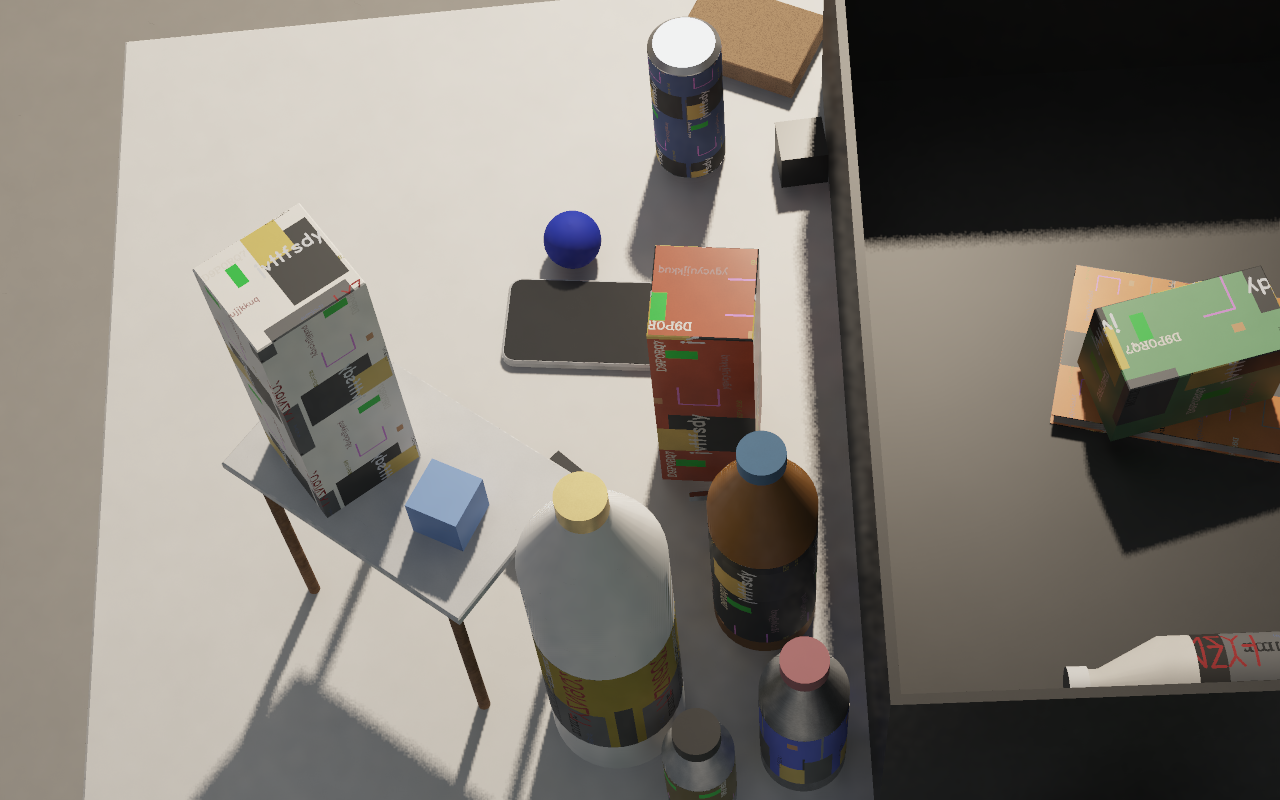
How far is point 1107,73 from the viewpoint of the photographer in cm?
165.3

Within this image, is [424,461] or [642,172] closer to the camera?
[424,461]

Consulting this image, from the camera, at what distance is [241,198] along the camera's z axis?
1648 millimetres

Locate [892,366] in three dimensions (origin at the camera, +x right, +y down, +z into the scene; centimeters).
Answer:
(18.1, -2.4, 153.8)

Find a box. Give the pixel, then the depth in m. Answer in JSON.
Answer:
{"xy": [311, 357], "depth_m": 1.161}

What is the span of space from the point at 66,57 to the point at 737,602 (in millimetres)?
1799

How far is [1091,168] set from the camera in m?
1.611

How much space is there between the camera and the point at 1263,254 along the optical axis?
1.565 metres

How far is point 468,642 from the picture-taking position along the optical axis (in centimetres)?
133.8

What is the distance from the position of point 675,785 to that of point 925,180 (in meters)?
0.528

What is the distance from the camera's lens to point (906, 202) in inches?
63.22

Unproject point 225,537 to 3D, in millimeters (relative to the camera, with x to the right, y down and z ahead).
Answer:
(-291, 96, 1507)

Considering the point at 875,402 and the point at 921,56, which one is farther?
the point at 921,56

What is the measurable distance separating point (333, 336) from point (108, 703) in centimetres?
42.3

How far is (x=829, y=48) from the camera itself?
1.531m

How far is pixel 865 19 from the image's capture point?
159.7cm

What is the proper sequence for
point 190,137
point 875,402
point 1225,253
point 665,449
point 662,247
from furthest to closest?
1. point 190,137
2. point 1225,253
3. point 665,449
4. point 662,247
5. point 875,402

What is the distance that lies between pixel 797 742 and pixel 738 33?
61.1 cm
